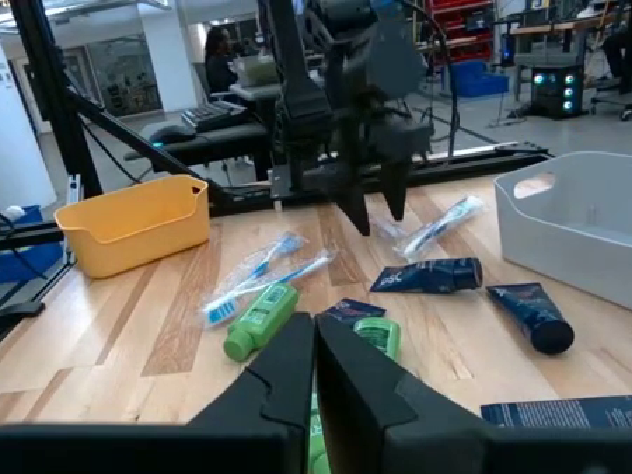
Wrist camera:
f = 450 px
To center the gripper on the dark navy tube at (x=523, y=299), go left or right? Right, that's it.
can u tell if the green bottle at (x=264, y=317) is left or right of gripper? Left, I think.
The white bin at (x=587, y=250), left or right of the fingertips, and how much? About 0.257 metres to the right, I think.
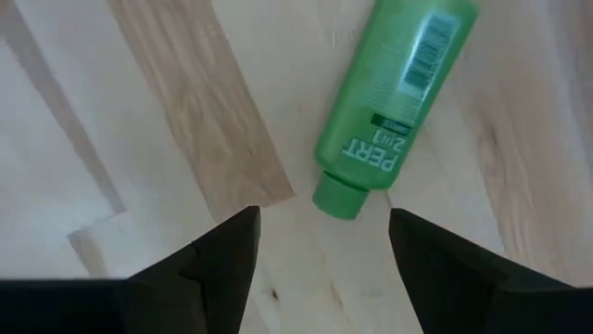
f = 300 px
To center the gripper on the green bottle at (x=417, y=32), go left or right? Right, that's it.
